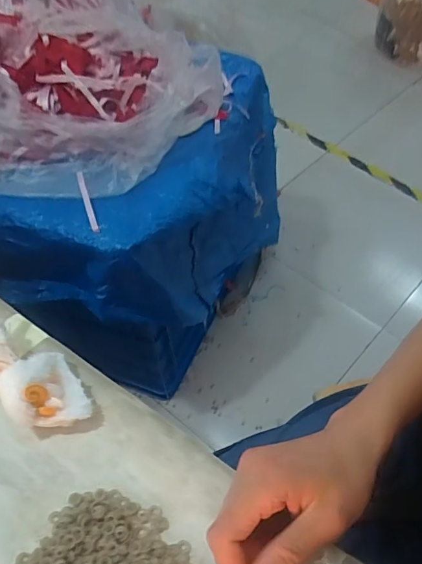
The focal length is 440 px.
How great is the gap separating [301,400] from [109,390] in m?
0.840

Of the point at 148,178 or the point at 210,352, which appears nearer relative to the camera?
the point at 148,178

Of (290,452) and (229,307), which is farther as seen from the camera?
(229,307)

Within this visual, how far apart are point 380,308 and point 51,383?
119.4cm

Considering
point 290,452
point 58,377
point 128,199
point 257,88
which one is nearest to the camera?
point 290,452

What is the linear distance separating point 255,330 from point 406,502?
2.748 ft

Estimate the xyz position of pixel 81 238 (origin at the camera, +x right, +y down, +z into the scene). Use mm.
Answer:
(-202, -61, 746)

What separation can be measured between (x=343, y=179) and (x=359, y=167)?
87 millimetres

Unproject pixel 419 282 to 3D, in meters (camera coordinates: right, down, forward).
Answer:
(0.681, 0.004, 1.384)

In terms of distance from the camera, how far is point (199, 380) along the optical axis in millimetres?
1123

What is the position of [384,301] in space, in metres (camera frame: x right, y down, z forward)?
(0.553, 0.066, 1.350)

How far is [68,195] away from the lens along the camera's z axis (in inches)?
30.58

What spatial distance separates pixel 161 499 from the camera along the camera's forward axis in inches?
12.01

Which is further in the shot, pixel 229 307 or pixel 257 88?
pixel 229 307

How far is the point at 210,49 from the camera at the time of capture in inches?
35.70

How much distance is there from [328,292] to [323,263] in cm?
10.4

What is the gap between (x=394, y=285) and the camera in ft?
4.505

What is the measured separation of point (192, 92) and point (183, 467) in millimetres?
623

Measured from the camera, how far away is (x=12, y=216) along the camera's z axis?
30.48 inches

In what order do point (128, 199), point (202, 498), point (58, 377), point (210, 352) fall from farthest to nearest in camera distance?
point (210, 352) → point (128, 199) → point (58, 377) → point (202, 498)

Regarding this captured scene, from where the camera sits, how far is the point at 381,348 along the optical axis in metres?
1.184

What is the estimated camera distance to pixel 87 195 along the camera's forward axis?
0.774 m

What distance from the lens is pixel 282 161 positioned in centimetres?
165.6
